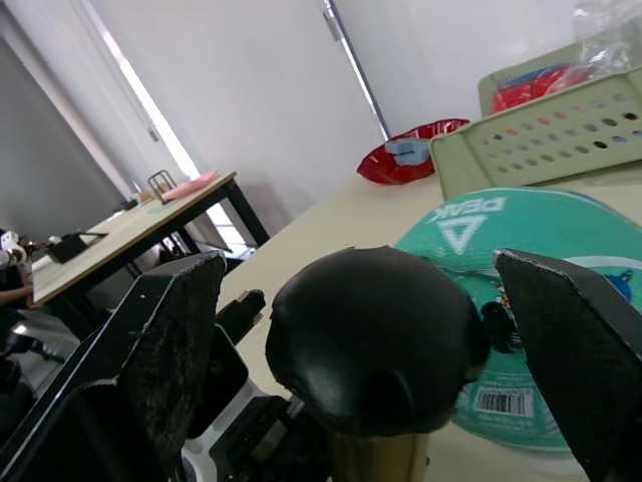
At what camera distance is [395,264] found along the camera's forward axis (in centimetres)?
8.5

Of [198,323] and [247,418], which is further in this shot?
[247,418]

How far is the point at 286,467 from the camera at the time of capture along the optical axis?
177 millimetres

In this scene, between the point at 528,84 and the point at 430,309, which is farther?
the point at 528,84

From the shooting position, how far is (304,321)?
7.5 cm

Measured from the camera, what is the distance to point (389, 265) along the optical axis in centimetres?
8.5

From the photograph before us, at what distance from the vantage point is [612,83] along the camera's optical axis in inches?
15.88

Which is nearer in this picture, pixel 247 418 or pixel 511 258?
pixel 511 258

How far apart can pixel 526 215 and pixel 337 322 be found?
0.590ft

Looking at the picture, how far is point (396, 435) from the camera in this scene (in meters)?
0.065

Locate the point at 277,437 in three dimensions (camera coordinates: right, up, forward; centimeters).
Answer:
(-2.1, -9.4, 18.4)

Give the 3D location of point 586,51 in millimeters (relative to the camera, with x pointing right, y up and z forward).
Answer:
(321, 223, 471)

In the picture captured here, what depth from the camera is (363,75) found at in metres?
1.002

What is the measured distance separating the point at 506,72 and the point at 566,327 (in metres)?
0.699

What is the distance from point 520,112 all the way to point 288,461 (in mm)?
457

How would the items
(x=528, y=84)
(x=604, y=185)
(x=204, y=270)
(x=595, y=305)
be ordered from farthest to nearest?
(x=528, y=84) → (x=604, y=185) → (x=204, y=270) → (x=595, y=305)

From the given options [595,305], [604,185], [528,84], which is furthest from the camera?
[528,84]

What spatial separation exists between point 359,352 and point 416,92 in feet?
3.097

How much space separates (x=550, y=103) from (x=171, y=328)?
19.76 inches

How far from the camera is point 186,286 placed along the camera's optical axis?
0.254ft

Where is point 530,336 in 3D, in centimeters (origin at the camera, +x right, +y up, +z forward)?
(4.6, -2.2, 8.6)

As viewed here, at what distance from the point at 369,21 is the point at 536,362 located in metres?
0.977

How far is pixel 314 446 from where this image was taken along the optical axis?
0.187m
